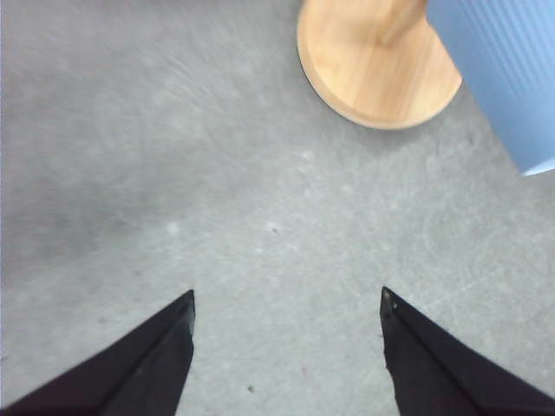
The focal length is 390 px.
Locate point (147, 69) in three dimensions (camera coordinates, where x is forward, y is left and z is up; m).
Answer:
(0.328, 0.117, 0.114)

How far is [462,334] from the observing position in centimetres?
33.7

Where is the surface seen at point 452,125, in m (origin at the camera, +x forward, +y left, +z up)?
(0.358, -0.148, 0.074)

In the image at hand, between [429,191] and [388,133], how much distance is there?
2.48 inches

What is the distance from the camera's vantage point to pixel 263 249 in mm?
324

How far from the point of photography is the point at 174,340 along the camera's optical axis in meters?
0.101

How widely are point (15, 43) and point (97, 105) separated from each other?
0.083 m

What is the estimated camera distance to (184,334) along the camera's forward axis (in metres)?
0.108

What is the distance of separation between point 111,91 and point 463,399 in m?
0.331

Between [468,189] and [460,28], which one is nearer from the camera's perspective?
[460,28]

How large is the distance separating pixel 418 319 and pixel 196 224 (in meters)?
0.240

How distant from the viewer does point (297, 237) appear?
32.8 cm

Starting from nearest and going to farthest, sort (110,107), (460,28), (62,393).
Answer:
(62,393), (460,28), (110,107)

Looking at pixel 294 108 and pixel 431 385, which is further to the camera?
pixel 294 108

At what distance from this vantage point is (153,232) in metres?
0.314

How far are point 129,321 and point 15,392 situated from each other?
93 mm

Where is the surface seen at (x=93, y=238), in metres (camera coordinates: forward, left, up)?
(0.307, 0.152, -0.024)

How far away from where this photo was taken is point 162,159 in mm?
322

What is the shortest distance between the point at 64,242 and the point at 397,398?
11.10 inches

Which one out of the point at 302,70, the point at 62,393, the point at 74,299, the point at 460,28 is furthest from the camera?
the point at 302,70

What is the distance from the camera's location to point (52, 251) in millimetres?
302

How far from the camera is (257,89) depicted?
1.112 feet

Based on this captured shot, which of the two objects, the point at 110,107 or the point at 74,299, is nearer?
the point at 74,299
